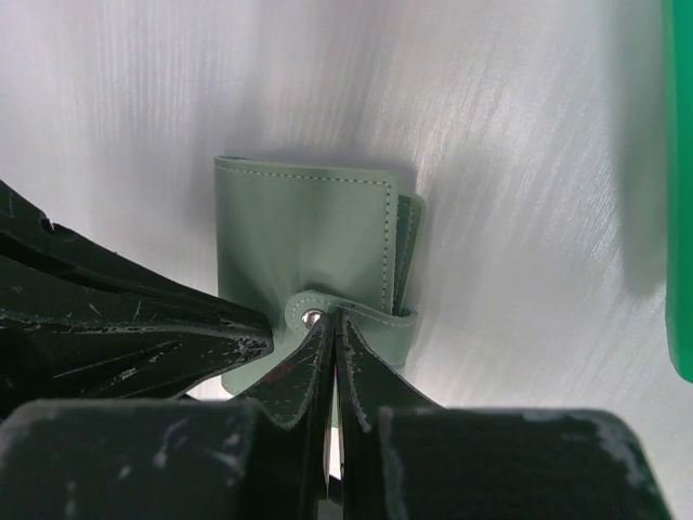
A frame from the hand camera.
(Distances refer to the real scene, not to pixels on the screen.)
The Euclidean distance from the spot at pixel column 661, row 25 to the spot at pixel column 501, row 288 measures 8.1 cm.
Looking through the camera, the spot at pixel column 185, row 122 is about 17.2 cm away.
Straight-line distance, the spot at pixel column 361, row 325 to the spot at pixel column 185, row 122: 10.8 cm.
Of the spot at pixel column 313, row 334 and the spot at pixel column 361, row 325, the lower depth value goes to the spot at pixel column 313, row 334.
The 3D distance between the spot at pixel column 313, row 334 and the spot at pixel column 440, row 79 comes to 8.5 cm.
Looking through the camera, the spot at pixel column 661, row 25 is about 10.4 cm away.
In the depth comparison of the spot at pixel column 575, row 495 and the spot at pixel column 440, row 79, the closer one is the spot at pixel column 575, row 495.
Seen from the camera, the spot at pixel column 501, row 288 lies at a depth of 14.2 cm.
